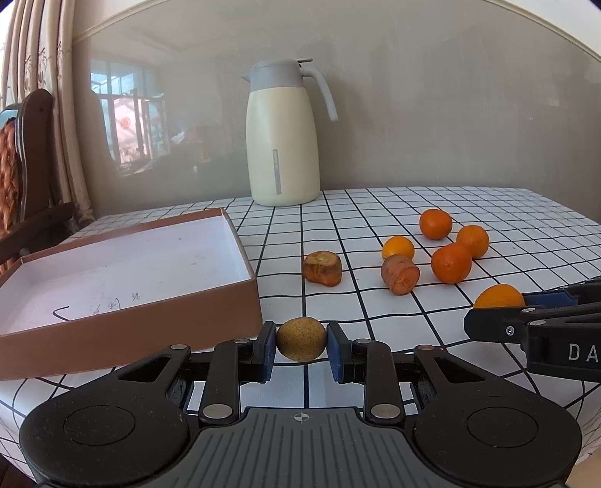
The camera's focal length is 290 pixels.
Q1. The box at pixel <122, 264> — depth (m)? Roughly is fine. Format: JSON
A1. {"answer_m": 0.32}

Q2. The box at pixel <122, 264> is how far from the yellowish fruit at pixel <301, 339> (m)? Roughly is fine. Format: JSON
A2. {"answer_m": 0.30}

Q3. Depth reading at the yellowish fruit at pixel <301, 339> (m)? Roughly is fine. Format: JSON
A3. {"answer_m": 0.13}

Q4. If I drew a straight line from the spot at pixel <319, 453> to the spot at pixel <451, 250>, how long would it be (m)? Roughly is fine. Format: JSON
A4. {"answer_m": 0.23}

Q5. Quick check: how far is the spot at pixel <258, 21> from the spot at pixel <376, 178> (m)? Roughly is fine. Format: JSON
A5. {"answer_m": 0.46}

